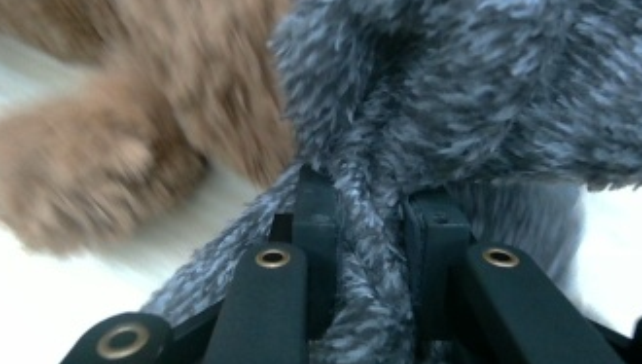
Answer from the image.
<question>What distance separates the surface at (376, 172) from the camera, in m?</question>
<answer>Roughly 0.090 meters.</answer>
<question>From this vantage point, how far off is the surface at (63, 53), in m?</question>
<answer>Approximately 0.173 meters.</answer>
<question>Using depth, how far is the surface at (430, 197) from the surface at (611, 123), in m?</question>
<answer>~0.034 meters</answer>
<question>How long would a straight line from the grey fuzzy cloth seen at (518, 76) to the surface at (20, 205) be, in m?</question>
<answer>That's roughly 0.148 meters.</answer>
